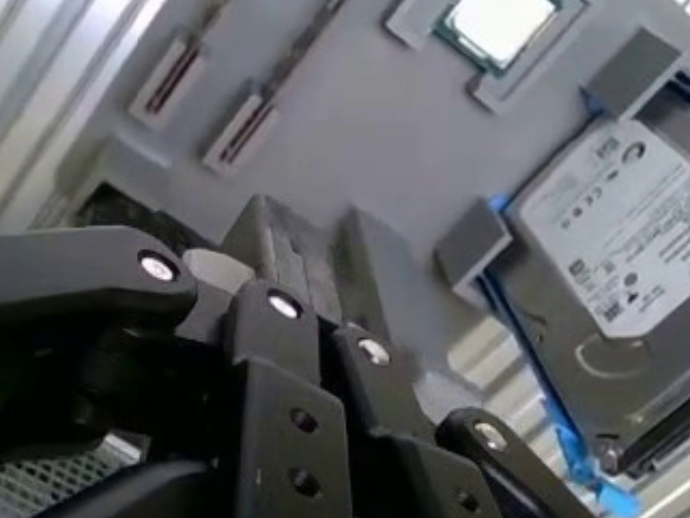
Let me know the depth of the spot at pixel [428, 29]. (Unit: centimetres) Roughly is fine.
The spot at pixel [428, 29] sits about 34 centimetres away.

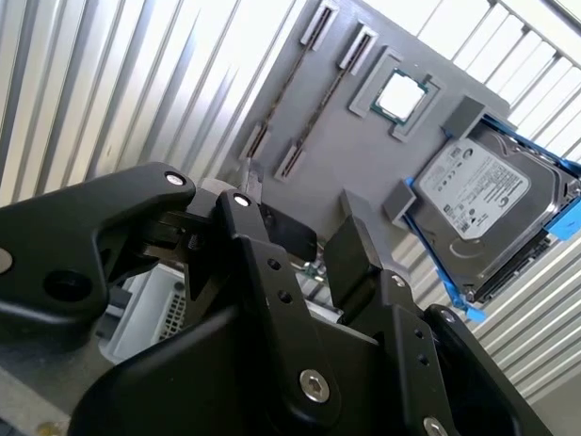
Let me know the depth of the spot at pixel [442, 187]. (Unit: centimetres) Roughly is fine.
The spot at pixel [442, 187] sits about 32 centimetres away.

